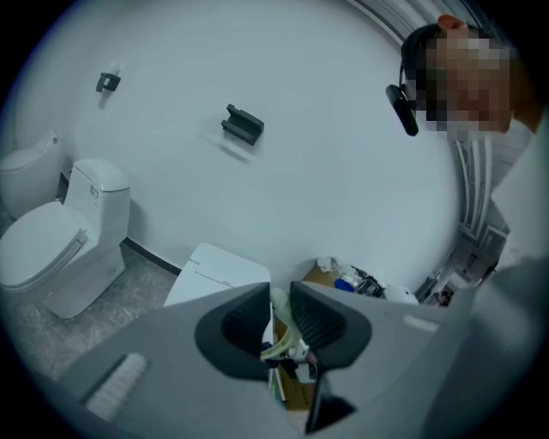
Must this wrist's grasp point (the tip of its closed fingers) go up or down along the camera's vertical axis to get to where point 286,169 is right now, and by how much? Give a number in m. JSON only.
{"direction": "up", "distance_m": 0.296}

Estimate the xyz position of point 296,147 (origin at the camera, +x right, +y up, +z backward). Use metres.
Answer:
(0.095, 0.343, -0.573)

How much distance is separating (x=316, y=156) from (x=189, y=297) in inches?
31.47

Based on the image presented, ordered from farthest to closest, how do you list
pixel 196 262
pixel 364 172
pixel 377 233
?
pixel 377 233 > pixel 364 172 > pixel 196 262

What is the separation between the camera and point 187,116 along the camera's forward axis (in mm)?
455

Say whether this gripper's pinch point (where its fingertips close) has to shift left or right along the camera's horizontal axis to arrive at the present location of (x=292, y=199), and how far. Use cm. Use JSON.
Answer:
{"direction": "right", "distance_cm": 7.7}

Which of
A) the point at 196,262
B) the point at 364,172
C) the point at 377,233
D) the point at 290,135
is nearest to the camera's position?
the point at 196,262

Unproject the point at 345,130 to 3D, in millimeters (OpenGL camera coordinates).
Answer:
(358, 461, -551)

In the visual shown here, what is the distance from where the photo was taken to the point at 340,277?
69.8cm

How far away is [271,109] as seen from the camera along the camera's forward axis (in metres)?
0.49

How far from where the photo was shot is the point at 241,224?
0.69 meters

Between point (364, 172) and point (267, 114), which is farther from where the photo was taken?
point (364, 172)

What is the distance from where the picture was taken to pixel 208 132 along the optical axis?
1.657 ft

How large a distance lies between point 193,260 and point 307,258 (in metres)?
0.66

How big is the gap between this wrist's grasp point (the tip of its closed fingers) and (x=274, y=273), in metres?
0.81

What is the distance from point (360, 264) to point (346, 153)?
85.1cm

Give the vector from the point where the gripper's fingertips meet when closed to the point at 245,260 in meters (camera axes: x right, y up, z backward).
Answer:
(-0.171, -0.166, -0.543)

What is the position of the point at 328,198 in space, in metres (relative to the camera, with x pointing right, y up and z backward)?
(0.290, 0.112, -0.683)

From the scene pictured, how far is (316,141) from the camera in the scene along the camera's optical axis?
56.6cm

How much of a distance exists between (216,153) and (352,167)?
715 millimetres

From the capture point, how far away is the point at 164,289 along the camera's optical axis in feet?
2.07

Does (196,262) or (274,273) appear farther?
(274,273)

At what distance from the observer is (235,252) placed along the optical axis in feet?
2.49

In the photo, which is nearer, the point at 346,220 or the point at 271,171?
the point at 271,171

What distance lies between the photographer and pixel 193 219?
0.66m

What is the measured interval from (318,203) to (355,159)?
0.33m

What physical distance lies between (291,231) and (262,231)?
162mm
